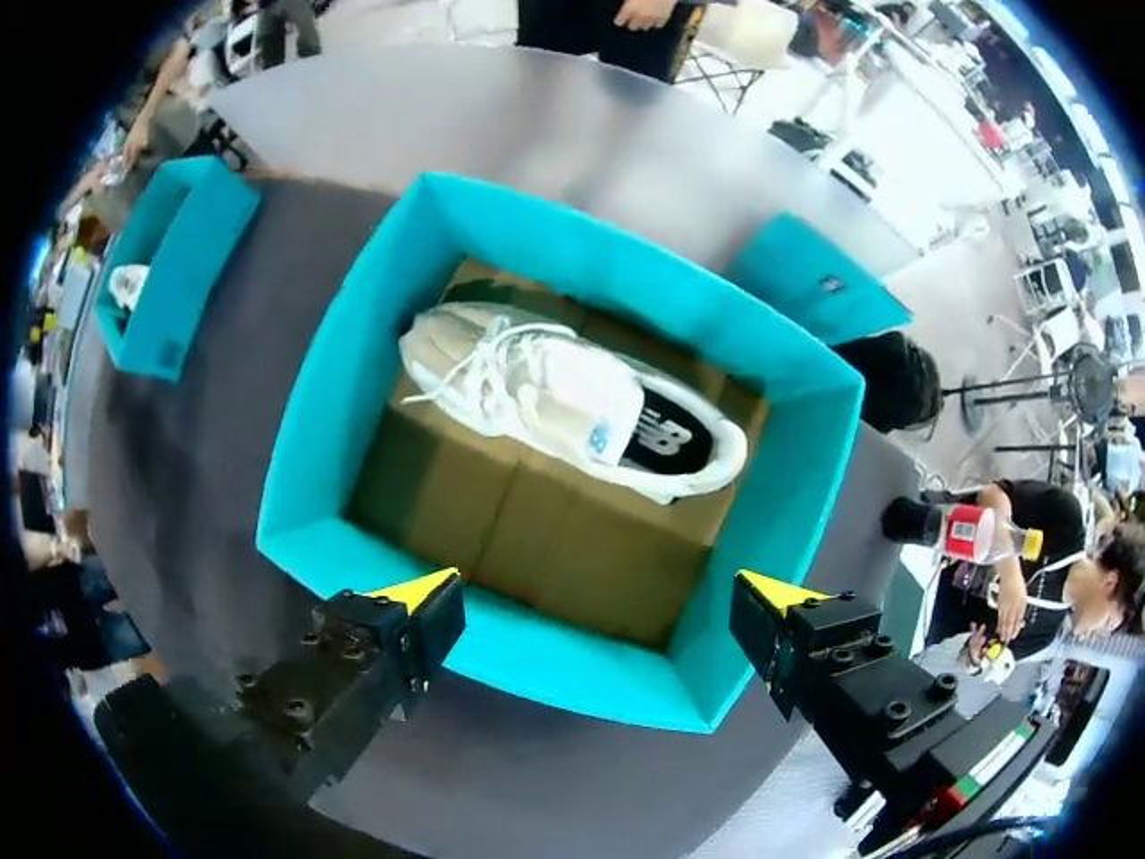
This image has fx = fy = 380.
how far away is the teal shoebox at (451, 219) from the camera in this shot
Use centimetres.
About 26.1 centimetres
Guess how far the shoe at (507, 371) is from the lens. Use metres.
About 0.252 metres
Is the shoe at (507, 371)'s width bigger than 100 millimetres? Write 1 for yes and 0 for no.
0
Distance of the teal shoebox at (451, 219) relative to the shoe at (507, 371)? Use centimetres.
About 15.2 centimetres
